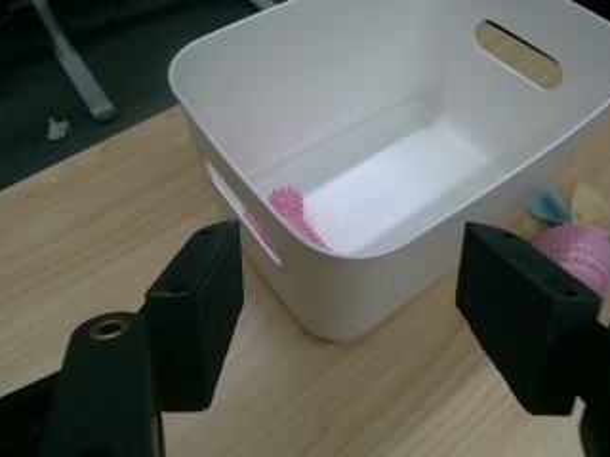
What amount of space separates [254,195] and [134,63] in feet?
5.051

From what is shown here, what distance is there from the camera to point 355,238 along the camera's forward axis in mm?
344

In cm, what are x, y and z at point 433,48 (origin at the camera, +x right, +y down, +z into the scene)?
(11.7, -16.4, 37.4)

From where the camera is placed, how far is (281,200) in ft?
1.068

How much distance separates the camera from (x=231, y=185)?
0.719ft

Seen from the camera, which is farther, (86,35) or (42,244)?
(86,35)

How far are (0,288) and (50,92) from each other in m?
1.341

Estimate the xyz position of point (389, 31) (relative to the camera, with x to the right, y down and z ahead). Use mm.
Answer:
(71, -166, 346)

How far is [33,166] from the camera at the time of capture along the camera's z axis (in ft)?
4.024

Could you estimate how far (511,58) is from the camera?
18.80 inches

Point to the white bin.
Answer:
(403,286)

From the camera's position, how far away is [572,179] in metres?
0.384

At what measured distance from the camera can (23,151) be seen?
49.53 inches

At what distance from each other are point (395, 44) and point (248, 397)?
0.312 m

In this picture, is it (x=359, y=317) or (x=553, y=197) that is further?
(x=553, y=197)

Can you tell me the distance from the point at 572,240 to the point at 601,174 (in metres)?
0.153

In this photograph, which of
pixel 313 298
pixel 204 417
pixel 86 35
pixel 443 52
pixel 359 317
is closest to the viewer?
pixel 313 298

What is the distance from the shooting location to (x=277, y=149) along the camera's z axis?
364 mm
